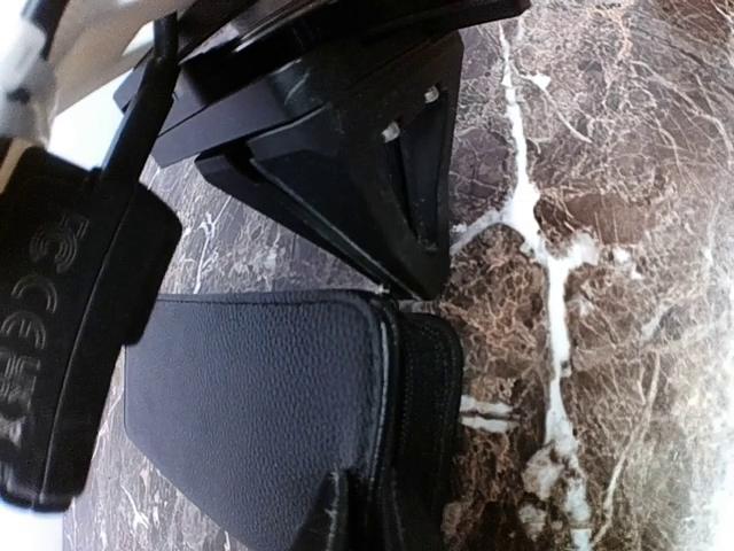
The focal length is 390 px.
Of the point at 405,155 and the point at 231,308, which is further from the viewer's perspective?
the point at 231,308

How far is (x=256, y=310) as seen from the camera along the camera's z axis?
125mm

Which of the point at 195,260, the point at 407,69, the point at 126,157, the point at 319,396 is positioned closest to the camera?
the point at 126,157

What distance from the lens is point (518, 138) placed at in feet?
0.430

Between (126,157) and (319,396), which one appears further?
(319,396)

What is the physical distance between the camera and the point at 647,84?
0.101 meters

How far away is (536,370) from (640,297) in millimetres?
37

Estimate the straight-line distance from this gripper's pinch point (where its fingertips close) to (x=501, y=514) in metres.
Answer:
0.043

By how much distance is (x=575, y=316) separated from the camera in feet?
0.334

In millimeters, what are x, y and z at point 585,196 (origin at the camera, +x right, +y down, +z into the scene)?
(73, -25, 109)

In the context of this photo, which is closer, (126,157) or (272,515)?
(126,157)

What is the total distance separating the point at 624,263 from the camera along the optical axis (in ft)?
0.314

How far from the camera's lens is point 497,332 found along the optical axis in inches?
4.60

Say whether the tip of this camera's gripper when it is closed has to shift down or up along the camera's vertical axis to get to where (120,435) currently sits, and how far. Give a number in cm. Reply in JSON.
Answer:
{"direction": "down", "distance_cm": 9.0}

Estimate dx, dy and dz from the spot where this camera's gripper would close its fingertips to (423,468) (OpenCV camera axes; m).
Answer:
(0.015, -0.004, 0.001)

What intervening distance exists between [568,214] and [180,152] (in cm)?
11.4

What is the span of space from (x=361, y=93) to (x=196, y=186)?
30.1 cm

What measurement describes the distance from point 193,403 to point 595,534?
15.5cm

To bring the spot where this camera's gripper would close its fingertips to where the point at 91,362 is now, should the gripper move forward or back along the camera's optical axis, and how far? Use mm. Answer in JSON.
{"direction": "back", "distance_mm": 52}

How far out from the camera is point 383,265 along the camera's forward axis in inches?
4.22

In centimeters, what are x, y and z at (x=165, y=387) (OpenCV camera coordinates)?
(-9.7, 5.6, 17.8)

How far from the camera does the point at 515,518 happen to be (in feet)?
0.304

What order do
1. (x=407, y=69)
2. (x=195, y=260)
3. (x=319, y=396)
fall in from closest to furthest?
(x=407, y=69) < (x=319, y=396) < (x=195, y=260)

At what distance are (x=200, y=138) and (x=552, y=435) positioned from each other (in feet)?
0.385

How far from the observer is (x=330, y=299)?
101 millimetres

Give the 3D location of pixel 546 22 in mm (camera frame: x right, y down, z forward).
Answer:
(84, -113, 136)

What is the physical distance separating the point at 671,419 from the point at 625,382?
0.056 ft
